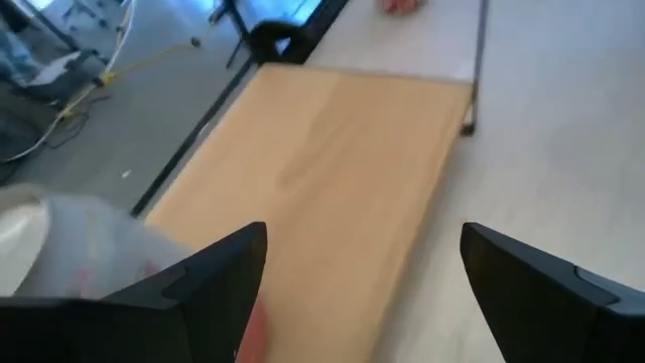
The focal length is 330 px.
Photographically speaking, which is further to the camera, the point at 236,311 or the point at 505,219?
the point at 505,219

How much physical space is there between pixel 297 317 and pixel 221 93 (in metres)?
1.843

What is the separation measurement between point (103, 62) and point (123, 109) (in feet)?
2.389

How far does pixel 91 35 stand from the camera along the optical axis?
8.939ft

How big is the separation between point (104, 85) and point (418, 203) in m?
2.783

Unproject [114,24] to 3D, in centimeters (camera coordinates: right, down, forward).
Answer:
(-180.2, -136.3, 275.7)

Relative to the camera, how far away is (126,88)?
2193mm

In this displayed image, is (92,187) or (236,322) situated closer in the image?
(236,322)

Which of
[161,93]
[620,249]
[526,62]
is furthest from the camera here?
[161,93]

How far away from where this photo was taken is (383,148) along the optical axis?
0.217 m

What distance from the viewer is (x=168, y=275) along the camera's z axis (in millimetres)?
73

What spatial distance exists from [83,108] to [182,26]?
91.9 cm

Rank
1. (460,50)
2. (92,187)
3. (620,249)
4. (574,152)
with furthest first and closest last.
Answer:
1. (92,187)
2. (460,50)
3. (574,152)
4. (620,249)

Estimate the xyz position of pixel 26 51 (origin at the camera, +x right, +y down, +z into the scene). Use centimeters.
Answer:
(-218.3, -96.8, 236.5)

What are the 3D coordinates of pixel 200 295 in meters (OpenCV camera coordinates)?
(-0.027, 0.024, 0.069)

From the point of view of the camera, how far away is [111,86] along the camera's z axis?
2276mm

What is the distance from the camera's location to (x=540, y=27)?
0.965ft

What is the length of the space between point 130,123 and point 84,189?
0.461 metres

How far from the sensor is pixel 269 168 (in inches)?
9.40

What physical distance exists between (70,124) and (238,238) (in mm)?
2695

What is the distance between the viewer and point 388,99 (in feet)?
0.783

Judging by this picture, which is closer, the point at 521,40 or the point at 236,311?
the point at 236,311

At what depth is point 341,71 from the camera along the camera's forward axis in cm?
27.1
